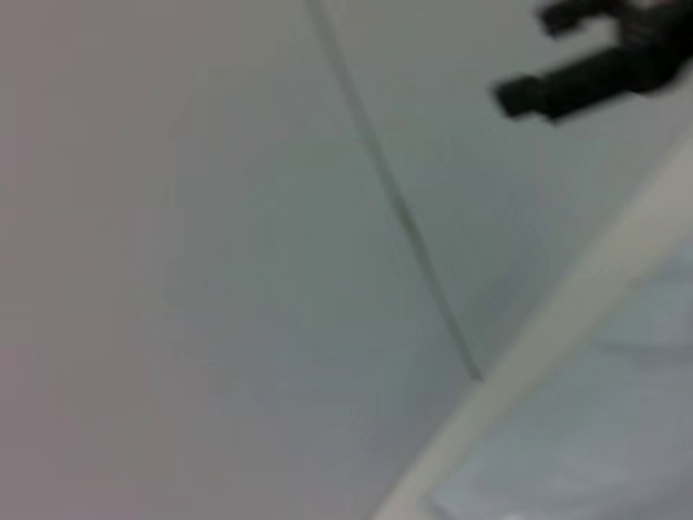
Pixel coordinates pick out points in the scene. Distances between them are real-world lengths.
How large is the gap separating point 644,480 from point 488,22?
0.309m

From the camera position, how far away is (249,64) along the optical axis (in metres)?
0.348

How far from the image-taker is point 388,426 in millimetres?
455

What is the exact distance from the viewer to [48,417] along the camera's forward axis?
30.5cm

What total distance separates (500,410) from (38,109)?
34.9 centimetres

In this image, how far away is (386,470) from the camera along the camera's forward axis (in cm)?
45.8

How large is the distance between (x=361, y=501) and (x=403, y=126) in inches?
9.88

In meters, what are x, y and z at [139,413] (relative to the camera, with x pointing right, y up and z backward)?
(-0.101, -0.076, -0.335)

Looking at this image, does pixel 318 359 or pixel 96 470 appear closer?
pixel 96 470

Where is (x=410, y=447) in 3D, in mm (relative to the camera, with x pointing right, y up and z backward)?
(51, -132, -471)

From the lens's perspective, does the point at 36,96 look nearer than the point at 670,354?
Yes

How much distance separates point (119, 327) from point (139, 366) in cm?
2.3

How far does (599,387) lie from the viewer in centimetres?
44.4

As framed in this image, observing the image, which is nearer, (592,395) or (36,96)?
(36,96)

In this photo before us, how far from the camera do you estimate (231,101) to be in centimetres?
34.4

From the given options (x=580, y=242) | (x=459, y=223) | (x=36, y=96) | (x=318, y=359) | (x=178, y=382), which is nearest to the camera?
(x=36, y=96)

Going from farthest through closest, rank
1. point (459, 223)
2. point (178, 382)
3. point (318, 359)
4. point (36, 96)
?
point (459, 223), point (318, 359), point (178, 382), point (36, 96)

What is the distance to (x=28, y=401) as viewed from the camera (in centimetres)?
29.8

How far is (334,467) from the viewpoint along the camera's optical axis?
428 millimetres

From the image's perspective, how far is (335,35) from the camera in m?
0.381

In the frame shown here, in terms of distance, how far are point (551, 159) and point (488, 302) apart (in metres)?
0.128

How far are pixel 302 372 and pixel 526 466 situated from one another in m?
0.154

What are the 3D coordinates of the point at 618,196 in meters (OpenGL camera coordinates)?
(0.255, 0.061, -0.606)
